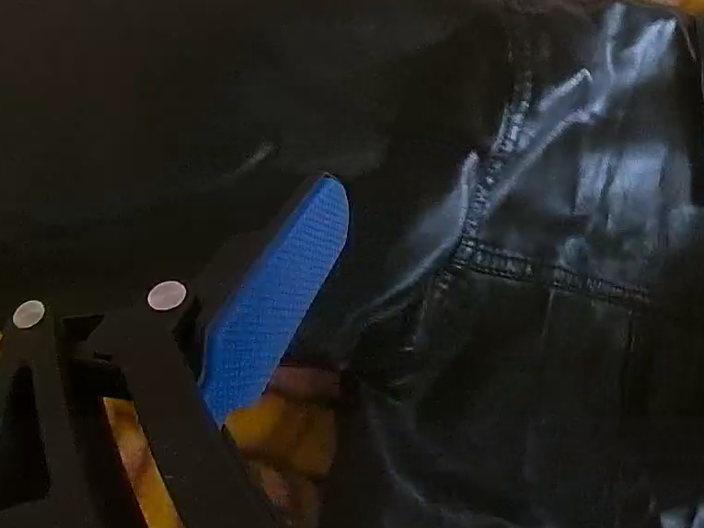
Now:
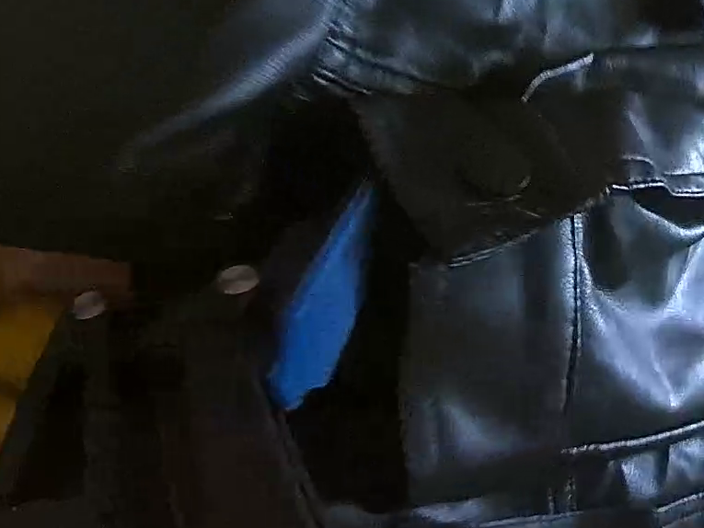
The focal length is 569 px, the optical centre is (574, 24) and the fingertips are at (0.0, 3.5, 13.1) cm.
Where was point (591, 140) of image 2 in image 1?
[643, 291]
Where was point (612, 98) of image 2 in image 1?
[659, 261]
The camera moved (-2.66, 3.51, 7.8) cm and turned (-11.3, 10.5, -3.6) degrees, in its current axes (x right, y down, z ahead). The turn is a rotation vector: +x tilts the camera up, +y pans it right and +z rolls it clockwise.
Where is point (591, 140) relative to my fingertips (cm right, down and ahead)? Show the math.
Same point in image 1: (643, 291)
Lens distortion: too large to triangulate
Depth ≈ 16.1 cm
Right of the camera = (x - centre x) · depth / focal length = (591 - 574) · 16.1 / 569 = 0.5 cm
Down from the camera = (y - centre y) · depth / focal length = (140 - 24) · 16.1 / 569 = 3.3 cm
From the fingertips = (right, down, depth) - fingertips = (0.5, 3.3, 16.1) - (0.0, 3.5, 13.1) = (0.5, -0.2, 3.0) cm
Between the fingers? no
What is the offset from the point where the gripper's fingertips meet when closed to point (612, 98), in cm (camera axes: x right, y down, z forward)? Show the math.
Same point in image 1: (659, 261)
Lens distortion: significant, but it mostly cancels in the depth
Corrected for the turn = (659, 261) rotated by (11.3, -10.5, 3.6) degrees = (541, 138)
Disparity in x = 541 - 612 = -71 px
Pixels from centre = 541 - 574 = -33 px
Depth = (focal length · move right - pixels from centre · move ahead) / disparity = (569 · (-2.66) - (-33) · 7.8) / (-71) = (-1513.54 - (-257.4)) / (-71) = -1256.14 / (-71) = 17.7 cm
Right of the camera = (x - centre x) · depth / focal length = (612 - 574) · 17.7 / 569 = 1.2 cm
Down from the camera = (y - centre y) · depth / focal length = (98 - 24) · 17.7 / 569 = 2.3 cm
From the fingertips = (right, down, depth) - fingertips = (1.2, 2.3, 17.7) - (0.0, 3.5, 13.1) = (1.2, -1.2, 4.6) cm
Between the fingers? no
